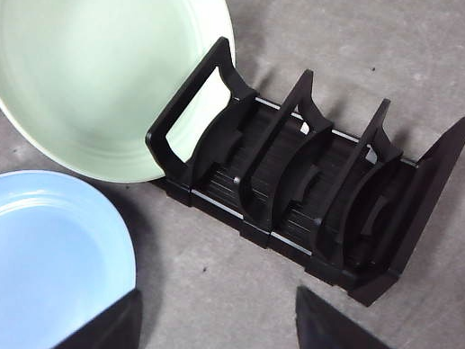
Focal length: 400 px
The green plate seen at (98, 74) sits on which side of the fingers, left or right?
left
Depth of the green plate seen at (98, 74) from the viewer?
11.9 in
